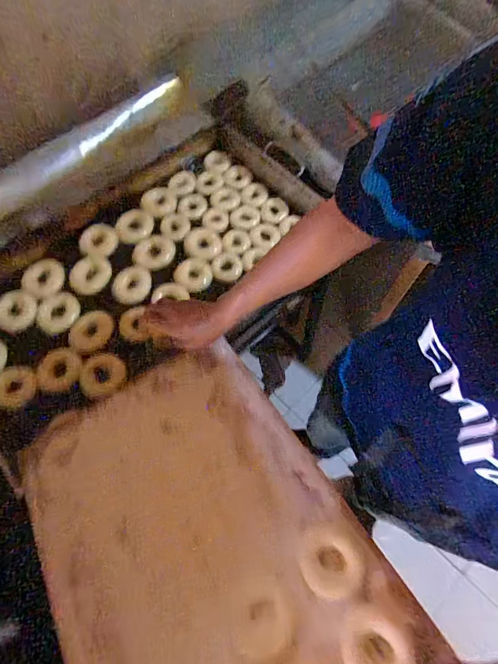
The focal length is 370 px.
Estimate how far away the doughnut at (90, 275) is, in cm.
96.9
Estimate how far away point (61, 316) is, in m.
0.91
